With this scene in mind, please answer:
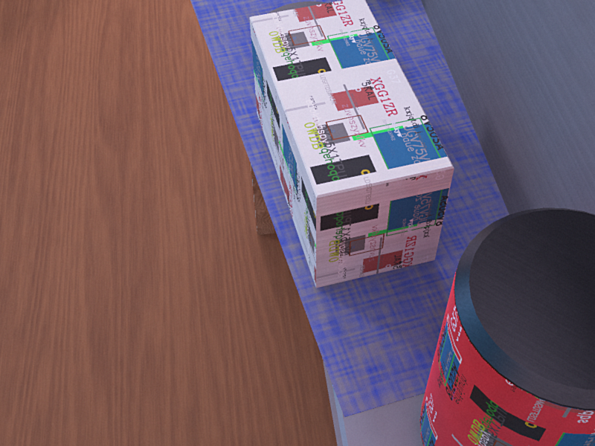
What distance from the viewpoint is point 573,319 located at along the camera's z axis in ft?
0.772

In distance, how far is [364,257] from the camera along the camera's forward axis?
14.35 inches

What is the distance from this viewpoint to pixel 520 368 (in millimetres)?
226

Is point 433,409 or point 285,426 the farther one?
point 285,426

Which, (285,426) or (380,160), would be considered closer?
(380,160)

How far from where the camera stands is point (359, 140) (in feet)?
1.113

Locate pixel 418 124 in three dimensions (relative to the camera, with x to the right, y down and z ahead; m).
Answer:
(0.053, -0.044, 0.345)

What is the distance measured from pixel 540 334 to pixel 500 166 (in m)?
0.185

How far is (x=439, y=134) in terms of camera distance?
1.430ft

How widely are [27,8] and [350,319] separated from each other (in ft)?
5.102

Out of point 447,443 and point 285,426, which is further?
point 285,426

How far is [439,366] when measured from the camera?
0.275 metres

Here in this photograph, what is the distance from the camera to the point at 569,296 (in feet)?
0.789

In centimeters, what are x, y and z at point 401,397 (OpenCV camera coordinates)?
(4.5, 7.6, 33.9)

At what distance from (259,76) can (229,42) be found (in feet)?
0.312

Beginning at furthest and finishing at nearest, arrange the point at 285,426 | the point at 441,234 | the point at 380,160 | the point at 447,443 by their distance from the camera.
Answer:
the point at 285,426
the point at 441,234
the point at 380,160
the point at 447,443

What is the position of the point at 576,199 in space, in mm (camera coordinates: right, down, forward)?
(115, -10, 320)

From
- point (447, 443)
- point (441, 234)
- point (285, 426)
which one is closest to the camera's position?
point (447, 443)

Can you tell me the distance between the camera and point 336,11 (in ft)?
1.295

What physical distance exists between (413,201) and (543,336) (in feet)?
0.389

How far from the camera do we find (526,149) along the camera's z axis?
0.367 meters

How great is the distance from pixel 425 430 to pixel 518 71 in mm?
170

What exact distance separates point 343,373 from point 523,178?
0.421ft
